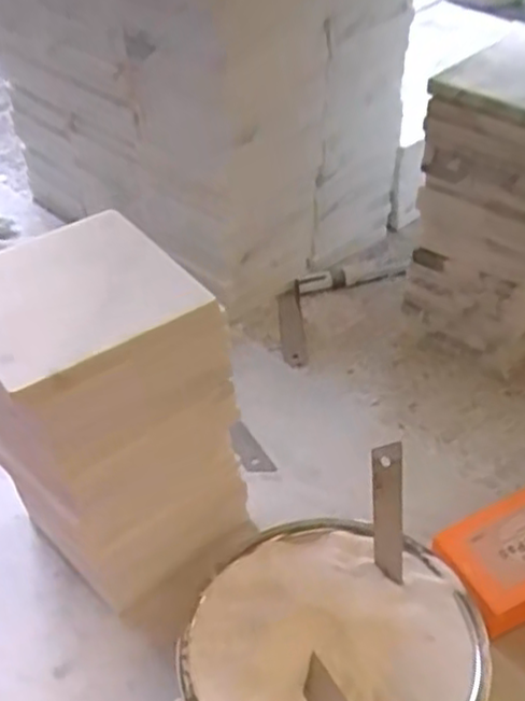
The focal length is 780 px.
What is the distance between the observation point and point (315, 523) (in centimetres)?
43.4

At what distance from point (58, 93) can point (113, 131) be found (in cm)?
6.9

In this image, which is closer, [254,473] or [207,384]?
[207,384]

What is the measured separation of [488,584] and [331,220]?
37.1 cm

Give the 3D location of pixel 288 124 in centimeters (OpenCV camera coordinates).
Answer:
(2.0, -16.7, 59.8)

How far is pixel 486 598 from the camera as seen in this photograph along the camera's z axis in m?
0.40

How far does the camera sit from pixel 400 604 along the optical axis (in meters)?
0.40

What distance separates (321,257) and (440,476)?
0.843 feet

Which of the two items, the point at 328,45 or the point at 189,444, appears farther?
the point at 328,45

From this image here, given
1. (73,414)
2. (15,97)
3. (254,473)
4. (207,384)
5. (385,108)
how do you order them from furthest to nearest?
(15,97)
(385,108)
(254,473)
(207,384)
(73,414)

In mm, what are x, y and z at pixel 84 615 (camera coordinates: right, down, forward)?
(-103, 153, 443)

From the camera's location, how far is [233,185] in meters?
0.60

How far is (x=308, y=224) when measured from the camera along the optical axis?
666mm

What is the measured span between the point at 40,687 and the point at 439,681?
0.697 ft

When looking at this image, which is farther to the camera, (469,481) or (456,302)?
(456,302)

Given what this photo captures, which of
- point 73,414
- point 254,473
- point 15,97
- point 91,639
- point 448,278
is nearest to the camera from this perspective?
point 73,414

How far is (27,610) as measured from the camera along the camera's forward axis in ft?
1.45

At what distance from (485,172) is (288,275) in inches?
8.33

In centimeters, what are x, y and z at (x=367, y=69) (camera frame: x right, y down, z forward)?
(8.2, -21.6, 62.2)

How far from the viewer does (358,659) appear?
38.0 centimetres

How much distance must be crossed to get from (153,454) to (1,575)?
0.15 metres

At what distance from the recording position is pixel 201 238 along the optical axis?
24.87 inches

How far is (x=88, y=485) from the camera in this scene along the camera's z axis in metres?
0.38
